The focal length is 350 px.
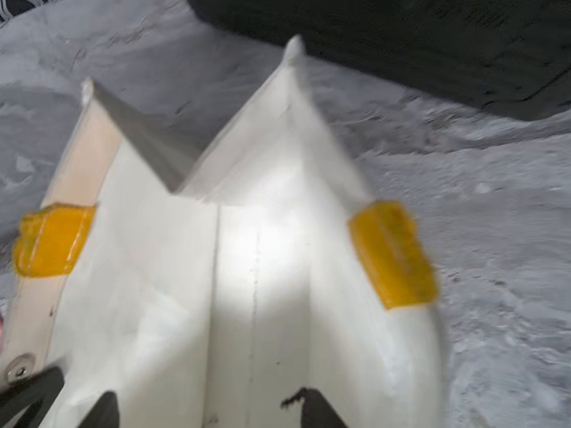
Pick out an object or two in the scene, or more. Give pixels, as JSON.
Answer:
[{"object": "pouch", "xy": [161, 288]}]

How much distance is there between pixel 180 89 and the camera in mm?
409

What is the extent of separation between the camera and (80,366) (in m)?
0.189

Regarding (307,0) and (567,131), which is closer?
(307,0)

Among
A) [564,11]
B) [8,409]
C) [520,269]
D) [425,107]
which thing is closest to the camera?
[8,409]

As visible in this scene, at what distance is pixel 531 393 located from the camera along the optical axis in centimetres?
34.4

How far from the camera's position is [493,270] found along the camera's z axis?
36.2 centimetres

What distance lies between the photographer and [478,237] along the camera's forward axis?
0.367 m

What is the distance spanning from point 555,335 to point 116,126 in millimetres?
390

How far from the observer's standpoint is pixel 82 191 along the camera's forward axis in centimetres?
16.7

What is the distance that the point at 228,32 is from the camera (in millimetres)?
380

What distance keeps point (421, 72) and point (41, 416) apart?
370mm

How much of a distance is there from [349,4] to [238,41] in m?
0.172

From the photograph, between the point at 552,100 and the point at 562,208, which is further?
the point at 562,208

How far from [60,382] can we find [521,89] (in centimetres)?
38.5

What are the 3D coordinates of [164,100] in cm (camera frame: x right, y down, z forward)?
(-15.2, -13.3, 40.8)

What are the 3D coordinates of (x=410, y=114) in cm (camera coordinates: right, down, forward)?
(12.2, -9.5, 38.8)

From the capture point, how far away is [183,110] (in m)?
0.404
